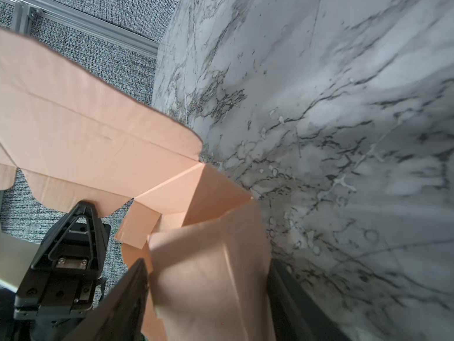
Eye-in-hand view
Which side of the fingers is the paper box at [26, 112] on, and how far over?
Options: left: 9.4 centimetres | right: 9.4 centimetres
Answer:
left: 9.4 centimetres
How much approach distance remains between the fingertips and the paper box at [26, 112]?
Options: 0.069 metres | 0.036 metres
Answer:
0.036 metres
